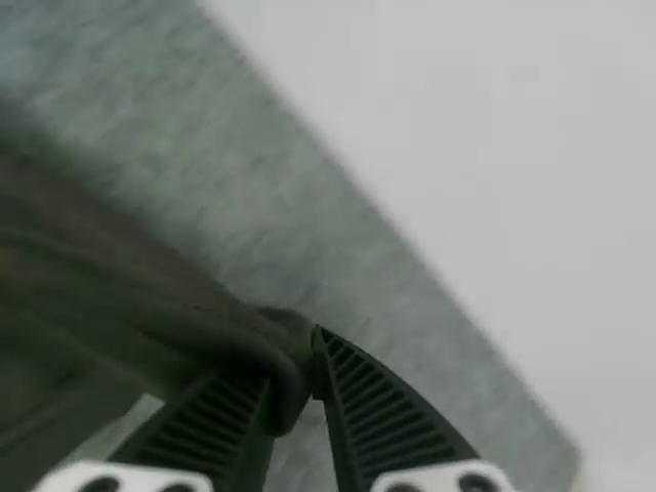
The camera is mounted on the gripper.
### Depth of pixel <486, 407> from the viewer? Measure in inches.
15.1 inches

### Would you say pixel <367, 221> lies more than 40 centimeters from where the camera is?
no

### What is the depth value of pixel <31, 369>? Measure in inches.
6.5 inches

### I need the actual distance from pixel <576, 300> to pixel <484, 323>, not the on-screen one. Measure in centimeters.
8.3 centimeters

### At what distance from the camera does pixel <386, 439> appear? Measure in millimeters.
87 millimeters

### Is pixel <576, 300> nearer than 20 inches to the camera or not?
yes

